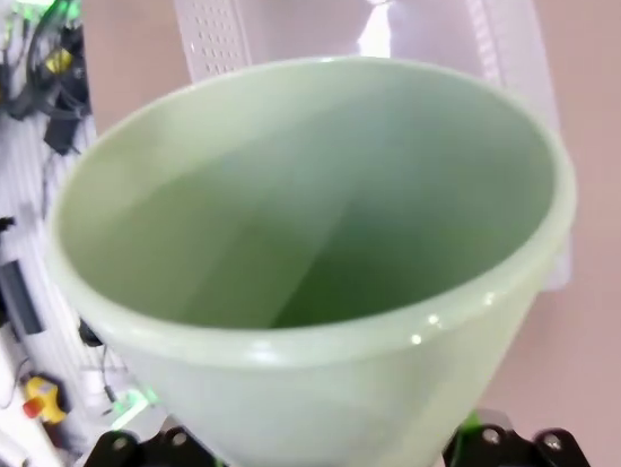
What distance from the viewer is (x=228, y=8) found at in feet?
1.010

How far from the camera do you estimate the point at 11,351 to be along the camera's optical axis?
2.275ft

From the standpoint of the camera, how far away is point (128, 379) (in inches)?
24.33

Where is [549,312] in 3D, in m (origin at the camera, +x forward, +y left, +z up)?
(0.299, -0.199, -0.065)

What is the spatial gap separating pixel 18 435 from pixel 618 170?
3.833 ft

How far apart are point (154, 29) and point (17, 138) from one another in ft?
1.476

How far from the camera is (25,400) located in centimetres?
66.8

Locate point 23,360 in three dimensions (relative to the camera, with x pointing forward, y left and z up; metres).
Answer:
(0.711, 0.631, -0.263)

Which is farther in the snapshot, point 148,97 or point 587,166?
point 148,97

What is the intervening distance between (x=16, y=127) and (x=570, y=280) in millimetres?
824

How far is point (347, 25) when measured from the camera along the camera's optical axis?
0.960 feet

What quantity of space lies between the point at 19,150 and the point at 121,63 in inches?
16.11

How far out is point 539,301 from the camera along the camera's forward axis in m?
0.300

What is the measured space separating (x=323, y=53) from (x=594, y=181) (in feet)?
0.777

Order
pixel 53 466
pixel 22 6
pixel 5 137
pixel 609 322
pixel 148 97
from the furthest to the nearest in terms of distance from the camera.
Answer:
pixel 53 466 → pixel 5 137 → pixel 22 6 → pixel 148 97 → pixel 609 322

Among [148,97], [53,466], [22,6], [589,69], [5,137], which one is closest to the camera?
[589,69]

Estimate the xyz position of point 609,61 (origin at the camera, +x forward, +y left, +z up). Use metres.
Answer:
(0.242, -0.232, 0.140)

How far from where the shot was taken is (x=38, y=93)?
1.660ft

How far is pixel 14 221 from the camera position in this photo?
53.3cm

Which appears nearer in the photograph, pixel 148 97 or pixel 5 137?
pixel 148 97

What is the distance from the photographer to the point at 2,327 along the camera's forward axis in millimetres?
685

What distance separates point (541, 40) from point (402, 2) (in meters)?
0.111

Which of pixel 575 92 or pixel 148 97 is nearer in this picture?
pixel 575 92
